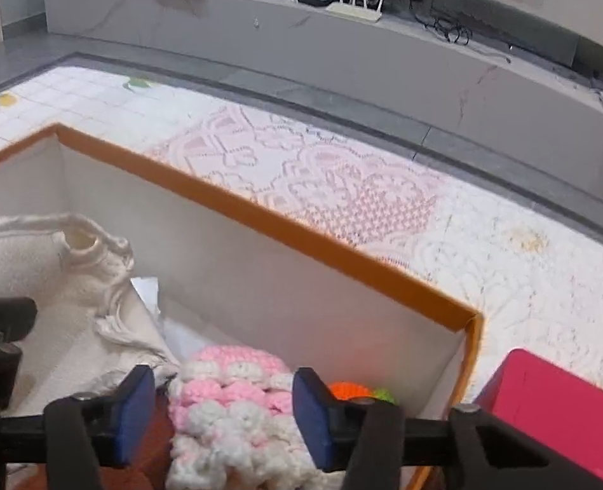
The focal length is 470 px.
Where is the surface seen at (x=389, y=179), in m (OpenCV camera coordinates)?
(0.093, -0.069, 0.496)

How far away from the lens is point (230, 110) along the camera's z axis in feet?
1.88

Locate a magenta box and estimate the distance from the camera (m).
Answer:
(582,420), 0.158 m

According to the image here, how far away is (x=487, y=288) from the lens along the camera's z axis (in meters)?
0.39

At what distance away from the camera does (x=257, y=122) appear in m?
0.55

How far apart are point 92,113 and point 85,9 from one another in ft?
6.00

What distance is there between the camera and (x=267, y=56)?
1710mm

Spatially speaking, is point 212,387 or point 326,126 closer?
point 212,387

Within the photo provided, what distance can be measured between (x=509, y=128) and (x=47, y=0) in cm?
219.5

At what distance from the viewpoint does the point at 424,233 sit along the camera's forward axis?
0.43 meters

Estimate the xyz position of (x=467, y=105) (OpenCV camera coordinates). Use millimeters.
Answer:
(571, -466, 1493)

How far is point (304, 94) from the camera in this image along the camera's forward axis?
65.19 inches

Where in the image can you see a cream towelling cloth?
(11,261)

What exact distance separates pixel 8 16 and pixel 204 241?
8.344ft

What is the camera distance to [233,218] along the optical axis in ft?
0.79

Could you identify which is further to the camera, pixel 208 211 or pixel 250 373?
pixel 208 211

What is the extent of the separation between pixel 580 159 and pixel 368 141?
0.74 meters

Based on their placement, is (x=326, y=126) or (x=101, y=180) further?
(x=326, y=126)

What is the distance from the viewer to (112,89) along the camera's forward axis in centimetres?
59.6
